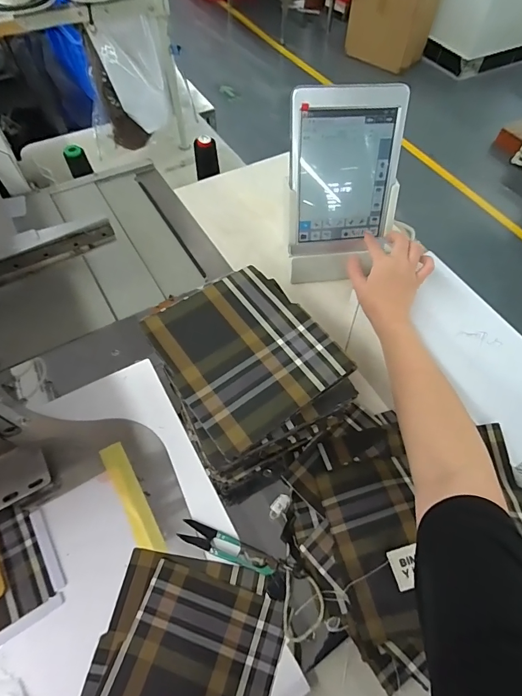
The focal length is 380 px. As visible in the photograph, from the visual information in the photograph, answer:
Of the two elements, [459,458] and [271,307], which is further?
[271,307]

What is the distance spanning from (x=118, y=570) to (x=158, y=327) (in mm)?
245

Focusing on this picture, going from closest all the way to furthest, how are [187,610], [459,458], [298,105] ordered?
1. [459,458]
2. [187,610]
3. [298,105]

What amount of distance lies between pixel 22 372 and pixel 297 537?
1.528 feet

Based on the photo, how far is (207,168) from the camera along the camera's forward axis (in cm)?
82.9

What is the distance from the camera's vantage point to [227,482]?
419 mm

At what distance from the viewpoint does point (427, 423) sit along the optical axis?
0.362 m

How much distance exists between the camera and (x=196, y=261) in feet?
1.995

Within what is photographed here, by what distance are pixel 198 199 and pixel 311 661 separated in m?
0.688

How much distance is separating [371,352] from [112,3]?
767 mm

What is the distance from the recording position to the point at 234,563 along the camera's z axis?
0.384 metres

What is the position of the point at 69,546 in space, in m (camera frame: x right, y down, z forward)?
(-0.194, 0.201, 0.394)

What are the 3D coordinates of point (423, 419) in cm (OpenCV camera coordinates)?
(16.1, 7.0, 36.7)

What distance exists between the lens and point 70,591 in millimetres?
374

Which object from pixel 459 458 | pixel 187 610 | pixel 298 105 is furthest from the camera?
pixel 298 105

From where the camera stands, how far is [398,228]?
62.7 centimetres

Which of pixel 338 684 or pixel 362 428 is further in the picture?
pixel 362 428

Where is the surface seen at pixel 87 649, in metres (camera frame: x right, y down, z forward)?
(-0.156, 0.273, 0.348)

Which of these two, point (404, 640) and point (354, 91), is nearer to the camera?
point (404, 640)

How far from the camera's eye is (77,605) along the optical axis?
36.7cm

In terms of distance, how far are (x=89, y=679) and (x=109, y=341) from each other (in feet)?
1.155

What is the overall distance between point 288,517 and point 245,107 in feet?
8.654

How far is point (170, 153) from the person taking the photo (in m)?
0.925
